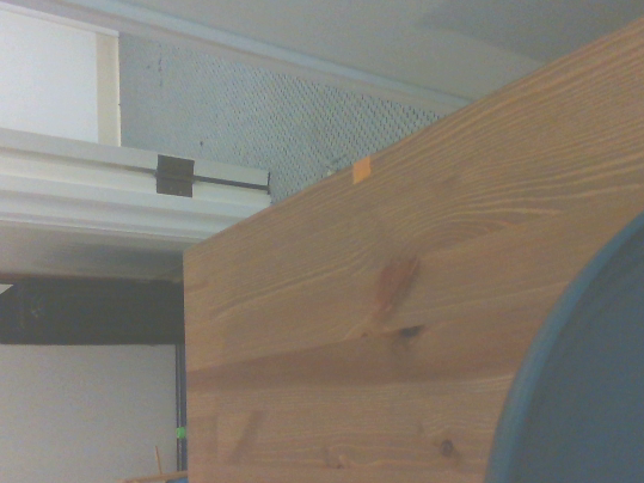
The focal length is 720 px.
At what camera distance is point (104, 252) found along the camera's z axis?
2.071m

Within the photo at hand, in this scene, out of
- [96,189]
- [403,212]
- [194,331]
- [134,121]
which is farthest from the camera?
[134,121]

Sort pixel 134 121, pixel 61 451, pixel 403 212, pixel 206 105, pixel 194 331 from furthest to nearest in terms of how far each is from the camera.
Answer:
pixel 134 121 → pixel 206 105 → pixel 61 451 → pixel 194 331 → pixel 403 212

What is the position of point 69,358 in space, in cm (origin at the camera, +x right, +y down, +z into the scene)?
(-81.9, 38.0, 238.3)

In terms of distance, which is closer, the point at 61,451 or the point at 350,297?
the point at 350,297

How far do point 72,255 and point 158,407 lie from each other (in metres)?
0.715

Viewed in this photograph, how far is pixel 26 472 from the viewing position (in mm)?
2238

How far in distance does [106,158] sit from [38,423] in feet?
3.087

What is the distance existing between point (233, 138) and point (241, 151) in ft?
0.268

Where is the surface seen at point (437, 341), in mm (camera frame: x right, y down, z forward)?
(75, 65, 467)

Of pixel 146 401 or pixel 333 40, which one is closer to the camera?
pixel 333 40

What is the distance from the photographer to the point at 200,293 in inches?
29.78

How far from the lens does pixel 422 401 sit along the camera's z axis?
473 mm

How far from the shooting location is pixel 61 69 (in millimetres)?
3234

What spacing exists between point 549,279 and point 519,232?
0.035 meters

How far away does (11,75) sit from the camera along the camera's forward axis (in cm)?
308.9

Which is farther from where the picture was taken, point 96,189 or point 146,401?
point 146,401

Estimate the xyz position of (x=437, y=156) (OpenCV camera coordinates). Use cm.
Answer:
(7.7, -5.7, 48.2)

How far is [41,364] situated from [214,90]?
1082mm

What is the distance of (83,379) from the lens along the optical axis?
239.5 cm

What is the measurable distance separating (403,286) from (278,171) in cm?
168.4

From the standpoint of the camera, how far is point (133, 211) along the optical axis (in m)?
1.879

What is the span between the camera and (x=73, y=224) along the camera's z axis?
1781mm
